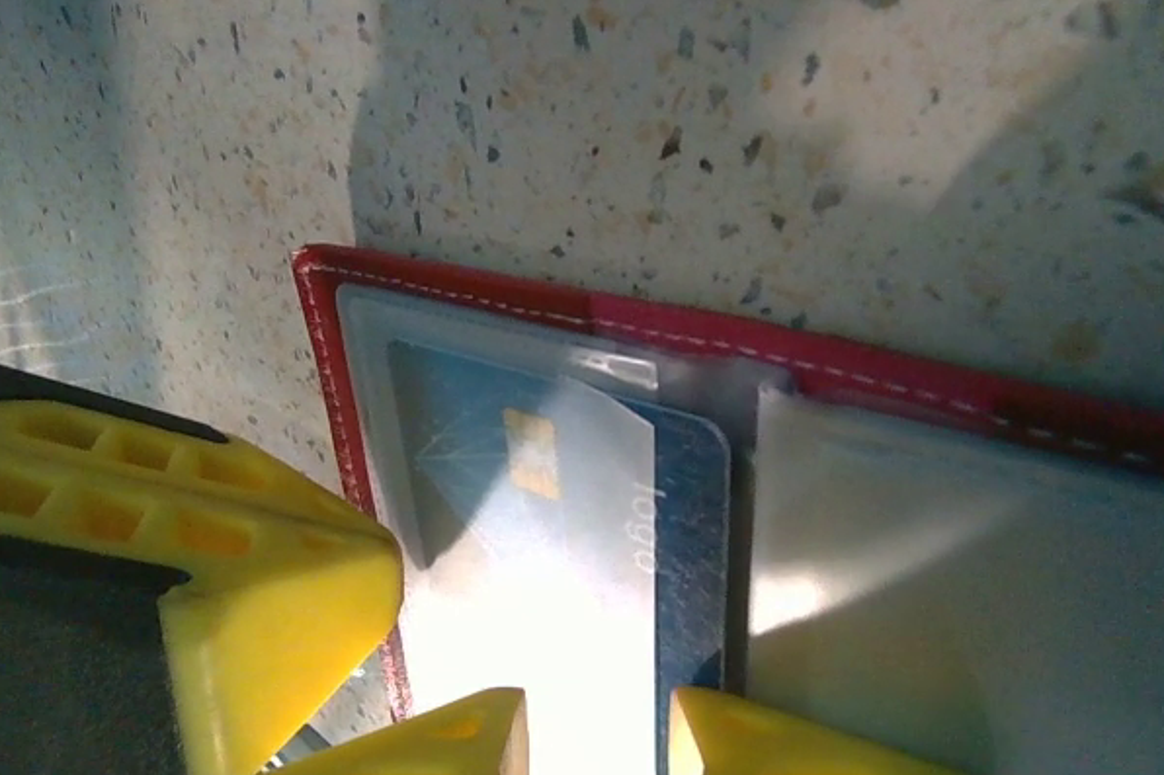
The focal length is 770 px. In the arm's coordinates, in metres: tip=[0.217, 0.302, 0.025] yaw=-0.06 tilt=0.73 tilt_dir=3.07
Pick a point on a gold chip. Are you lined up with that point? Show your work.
Gold chip: at (526, 463)
Where the gripper would land if lowered straight down: (645, 684)
Offset right in the image ≈ -0.019 m
Offset up in the image ≈ 0.026 m
Image right, in the arm's axes = (cos(yaw), sin(yaw)) = (cos(-0.06), sin(-0.06)) = (0.998, -0.060)
Image up, in the arm's axes = (-sin(yaw), cos(yaw)) = (0.060, 0.998)
Move = offset right · image right + offset up · image up = -0.019 · (0.998, -0.060) + 0.026 · (0.060, 0.998) = (-0.017, 0.027) m
Target = tip + move = (0.217, 0.302) + (-0.017, 0.027) = (0.200, 0.329) m
Distance to move = √((-0.017)² + 0.027²) = 0.032 m
Lined up (within 0.02 m)? 0.032 ≥ 0.02, so no
